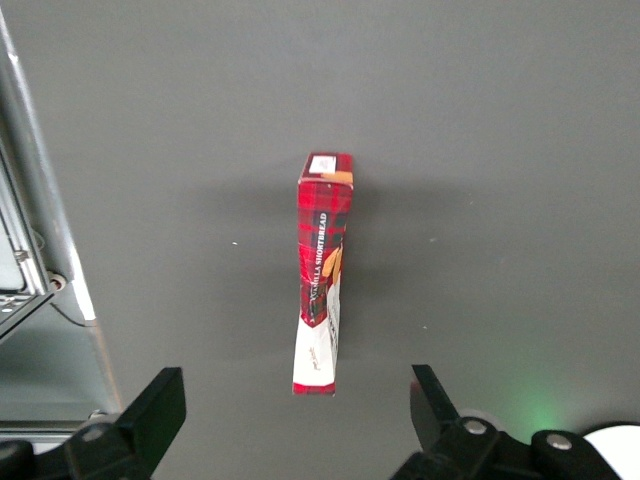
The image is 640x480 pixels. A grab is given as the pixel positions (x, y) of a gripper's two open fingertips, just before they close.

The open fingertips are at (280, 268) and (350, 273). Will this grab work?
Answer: Yes

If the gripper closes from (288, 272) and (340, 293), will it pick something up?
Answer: Yes

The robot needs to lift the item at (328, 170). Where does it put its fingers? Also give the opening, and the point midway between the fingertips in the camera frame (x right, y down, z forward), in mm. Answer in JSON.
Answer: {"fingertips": [[290, 285], [339, 289]], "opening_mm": 45, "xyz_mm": [-7, 39, 356]}

